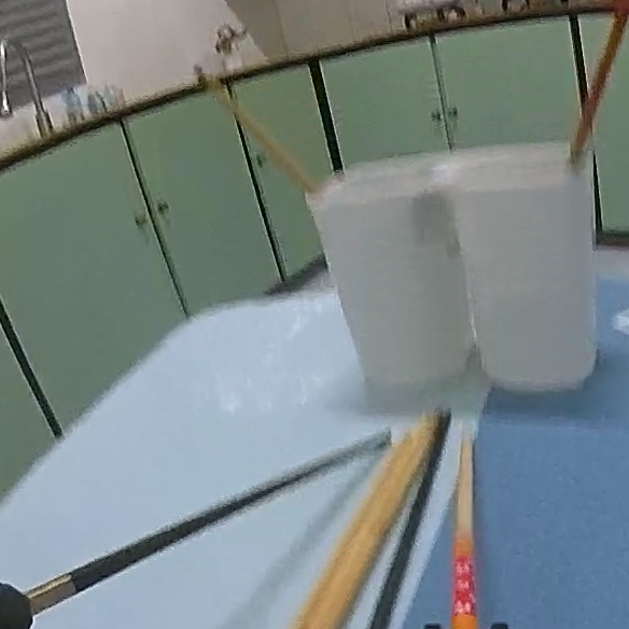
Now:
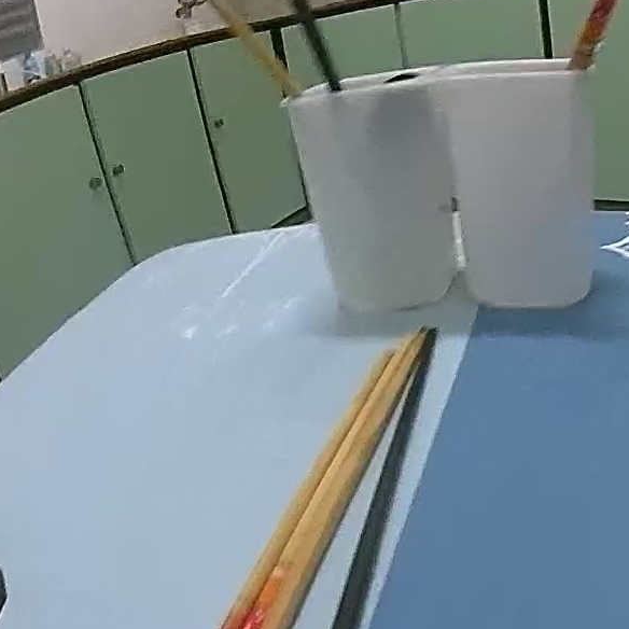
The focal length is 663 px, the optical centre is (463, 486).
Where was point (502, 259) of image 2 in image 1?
[511, 341]
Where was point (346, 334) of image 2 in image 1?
[370, 411]
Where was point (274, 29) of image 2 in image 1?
[313, 64]
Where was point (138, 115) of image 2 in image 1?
[182, 153]
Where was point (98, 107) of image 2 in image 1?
[142, 145]
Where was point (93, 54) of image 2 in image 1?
[135, 91]
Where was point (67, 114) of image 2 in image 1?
[111, 153]
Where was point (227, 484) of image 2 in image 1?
[263, 559]
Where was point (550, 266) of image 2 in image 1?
[556, 351]
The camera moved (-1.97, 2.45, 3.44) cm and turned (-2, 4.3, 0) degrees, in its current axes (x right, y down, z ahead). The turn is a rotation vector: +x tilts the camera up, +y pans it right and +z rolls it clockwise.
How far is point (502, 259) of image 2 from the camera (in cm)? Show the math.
In image 1: (511, 341)
Lens distortion: too large to triangulate
Estimated depth ≈ 31.6 cm
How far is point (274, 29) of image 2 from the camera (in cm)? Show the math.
In image 1: (313, 64)
Lens distortion: too large to triangulate
Estimated depth ≈ 178.9 cm
